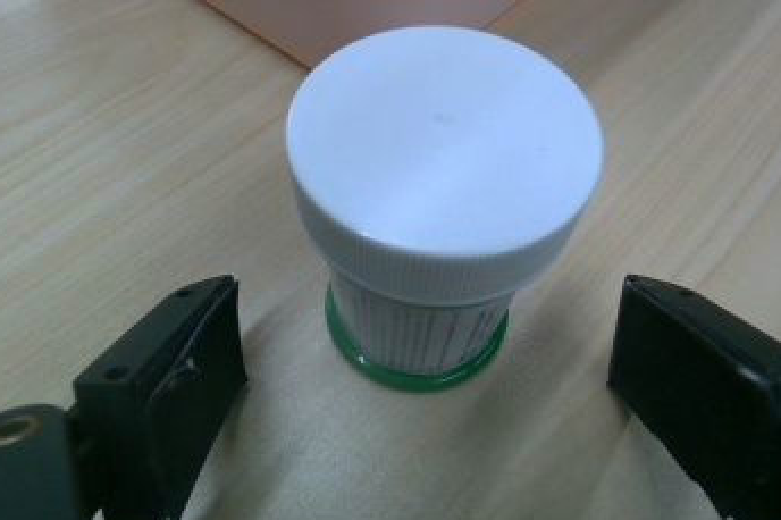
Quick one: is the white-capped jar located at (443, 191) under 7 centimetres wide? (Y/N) Y.
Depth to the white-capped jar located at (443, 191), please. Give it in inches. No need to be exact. About 2 inches.
